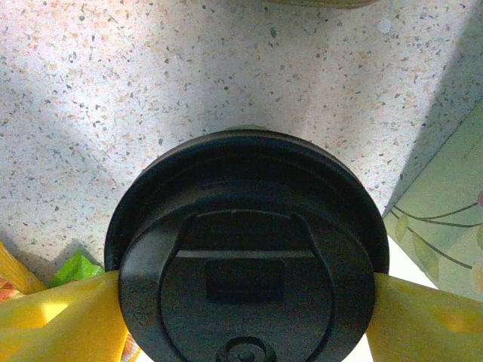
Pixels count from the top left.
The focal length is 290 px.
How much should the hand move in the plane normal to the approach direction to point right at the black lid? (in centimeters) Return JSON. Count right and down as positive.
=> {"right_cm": 0.0, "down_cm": -2.4}
